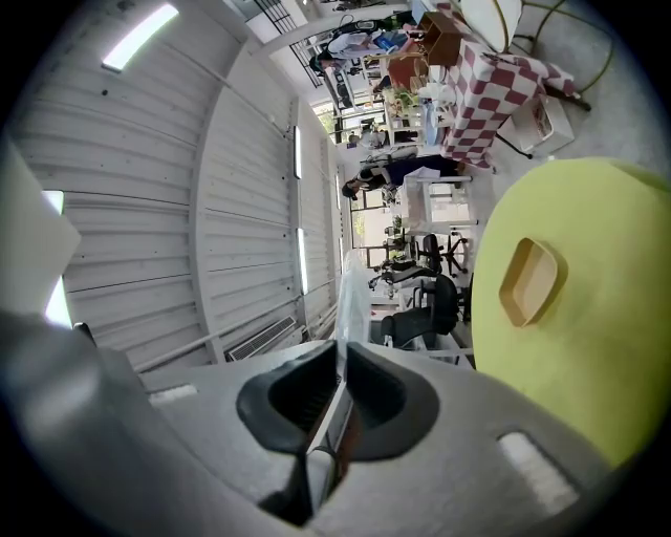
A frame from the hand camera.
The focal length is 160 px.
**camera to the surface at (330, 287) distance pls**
I'd say 17.7 ft.

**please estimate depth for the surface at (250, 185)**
Depth: 7.3 ft.

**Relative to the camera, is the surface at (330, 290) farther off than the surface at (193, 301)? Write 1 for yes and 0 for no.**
1

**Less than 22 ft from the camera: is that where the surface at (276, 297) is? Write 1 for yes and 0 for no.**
1

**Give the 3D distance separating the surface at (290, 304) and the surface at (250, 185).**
It comes to 7.9 ft.

